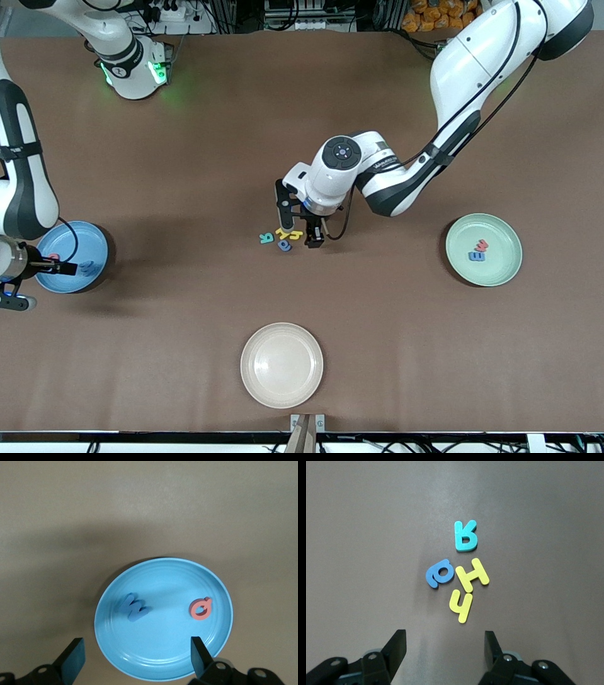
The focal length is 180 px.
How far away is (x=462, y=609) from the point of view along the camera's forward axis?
0.199 metres

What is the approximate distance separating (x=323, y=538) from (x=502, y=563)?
222 millimetres

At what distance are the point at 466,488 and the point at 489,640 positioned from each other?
175 millimetres

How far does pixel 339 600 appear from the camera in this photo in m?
0.216

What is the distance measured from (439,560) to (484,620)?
0.086 m

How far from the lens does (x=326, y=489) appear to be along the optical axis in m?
0.230

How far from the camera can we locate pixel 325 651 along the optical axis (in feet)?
0.693

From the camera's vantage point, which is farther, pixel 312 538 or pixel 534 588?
pixel 312 538

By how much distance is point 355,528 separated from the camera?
0.223 m

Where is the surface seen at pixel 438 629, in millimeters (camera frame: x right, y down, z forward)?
(-21, 62, 206)

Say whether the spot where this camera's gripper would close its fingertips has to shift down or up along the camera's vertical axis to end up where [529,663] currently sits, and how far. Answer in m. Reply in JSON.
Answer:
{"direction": "down", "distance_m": 0.035}

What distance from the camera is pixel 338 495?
0.228 metres

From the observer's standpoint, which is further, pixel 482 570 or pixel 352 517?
pixel 352 517

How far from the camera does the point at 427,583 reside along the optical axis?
0.211m

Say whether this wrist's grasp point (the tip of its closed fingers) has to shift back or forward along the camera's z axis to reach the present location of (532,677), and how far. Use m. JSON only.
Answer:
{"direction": "back", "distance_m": 0.063}

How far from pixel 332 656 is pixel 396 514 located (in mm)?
185

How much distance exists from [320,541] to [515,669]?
25.6cm

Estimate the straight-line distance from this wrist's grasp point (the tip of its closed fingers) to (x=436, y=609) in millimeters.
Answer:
51

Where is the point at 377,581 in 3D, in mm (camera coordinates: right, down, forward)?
(-94, 8, 215)

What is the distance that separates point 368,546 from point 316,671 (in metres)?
0.155

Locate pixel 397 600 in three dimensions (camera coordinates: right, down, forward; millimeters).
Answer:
(-69, 30, 212)

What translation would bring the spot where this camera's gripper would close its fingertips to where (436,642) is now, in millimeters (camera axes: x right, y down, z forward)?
(-13, 15, 40)

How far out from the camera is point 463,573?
202 millimetres

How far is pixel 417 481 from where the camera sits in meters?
0.223
